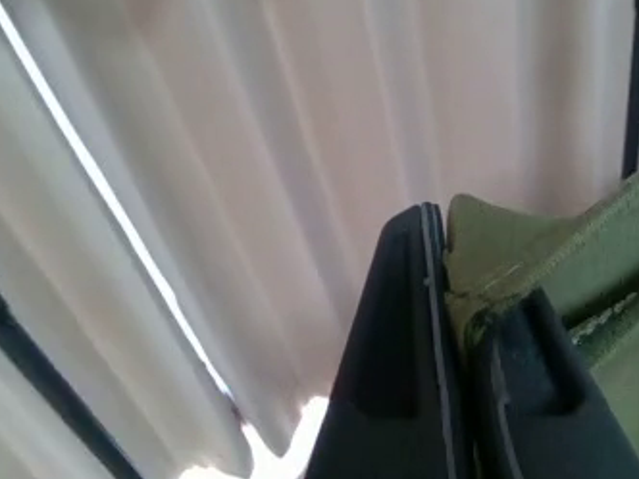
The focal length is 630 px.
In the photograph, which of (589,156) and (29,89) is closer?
(29,89)

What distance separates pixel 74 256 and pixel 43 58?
25.7cm

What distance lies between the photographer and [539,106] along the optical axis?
1016 mm

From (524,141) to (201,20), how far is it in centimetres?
57.1

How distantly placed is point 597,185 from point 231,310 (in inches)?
28.44

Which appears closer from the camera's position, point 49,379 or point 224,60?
point 49,379

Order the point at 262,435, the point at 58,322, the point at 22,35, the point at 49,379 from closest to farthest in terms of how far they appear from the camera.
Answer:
the point at 49,379 → the point at 22,35 → the point at 58,322 → the point at 262,435

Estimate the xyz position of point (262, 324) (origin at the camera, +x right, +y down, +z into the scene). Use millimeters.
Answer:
(-88, 135, 1018)

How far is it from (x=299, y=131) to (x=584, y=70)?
1.639 ft

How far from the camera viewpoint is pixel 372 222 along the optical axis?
1.002m

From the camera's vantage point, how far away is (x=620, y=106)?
3.531ft

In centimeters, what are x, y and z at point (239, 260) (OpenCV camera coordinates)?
(-11.4, 3.1, 94.0)

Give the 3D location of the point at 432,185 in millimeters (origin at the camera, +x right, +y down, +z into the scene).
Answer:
(186, -89, 1018)

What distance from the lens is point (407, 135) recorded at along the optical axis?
3.170 feet

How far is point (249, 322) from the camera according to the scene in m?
1.013

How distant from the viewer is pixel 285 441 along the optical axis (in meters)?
1.198

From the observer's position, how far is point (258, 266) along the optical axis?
95.9 centimetres

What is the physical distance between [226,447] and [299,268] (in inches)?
15.15

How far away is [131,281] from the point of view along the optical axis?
0.917 metres

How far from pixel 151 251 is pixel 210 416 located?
0.347 metres

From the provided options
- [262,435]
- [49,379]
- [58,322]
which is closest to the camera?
[49,379]

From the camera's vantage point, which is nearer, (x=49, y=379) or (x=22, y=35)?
(x=49, y=379)

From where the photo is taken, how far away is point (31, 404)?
0.940m
